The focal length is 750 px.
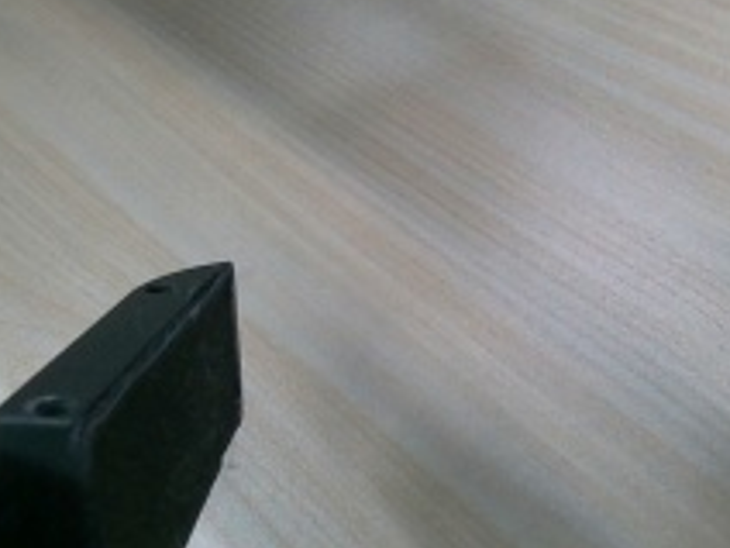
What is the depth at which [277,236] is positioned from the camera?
0.150 m

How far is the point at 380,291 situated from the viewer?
14.0 cm

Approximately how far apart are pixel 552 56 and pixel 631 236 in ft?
0.147

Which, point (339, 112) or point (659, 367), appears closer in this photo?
point (659, 367)

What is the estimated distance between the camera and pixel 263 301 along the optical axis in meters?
0.145

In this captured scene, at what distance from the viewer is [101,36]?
0.607 feet

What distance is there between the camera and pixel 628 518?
0.372ft

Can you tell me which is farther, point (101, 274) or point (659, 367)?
point (101, 274)

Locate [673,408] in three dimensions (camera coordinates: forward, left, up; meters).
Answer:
(0.118, -0.050, -0.022)

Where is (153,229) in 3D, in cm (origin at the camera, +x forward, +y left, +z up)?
(15.7, 4.2, 0.9)

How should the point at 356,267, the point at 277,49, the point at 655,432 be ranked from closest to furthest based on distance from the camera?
1. the point at 655,432
2. the point at 356,267
3. the point at 277,49

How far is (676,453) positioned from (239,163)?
0.333 feet

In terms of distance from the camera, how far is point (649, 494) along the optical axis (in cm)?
11.4

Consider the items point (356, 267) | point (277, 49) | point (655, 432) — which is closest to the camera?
point (655, 432)

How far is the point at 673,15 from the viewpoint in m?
0.150

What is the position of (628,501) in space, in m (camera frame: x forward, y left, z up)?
(0.114, -0.041, -0.036)

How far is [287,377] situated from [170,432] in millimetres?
59

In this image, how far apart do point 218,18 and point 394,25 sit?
0.043 m

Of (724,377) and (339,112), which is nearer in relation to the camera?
(724,377)

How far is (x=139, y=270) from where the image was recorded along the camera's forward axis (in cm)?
15.4

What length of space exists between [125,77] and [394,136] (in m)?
0.067

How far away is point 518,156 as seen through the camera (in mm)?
145

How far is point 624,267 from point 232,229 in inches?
3.01
